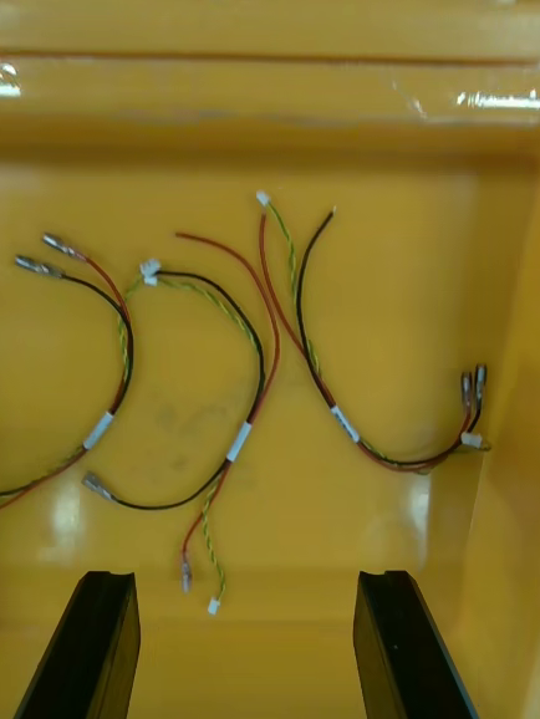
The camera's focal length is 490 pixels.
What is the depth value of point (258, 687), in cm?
~27.0 centimeters
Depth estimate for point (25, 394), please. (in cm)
~24.0 centimeters
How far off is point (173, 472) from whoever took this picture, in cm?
~26.0 centimeters
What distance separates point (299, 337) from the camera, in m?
~0.239 meters
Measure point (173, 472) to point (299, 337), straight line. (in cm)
~9.8 centimeters
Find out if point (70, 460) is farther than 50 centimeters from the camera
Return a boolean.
False
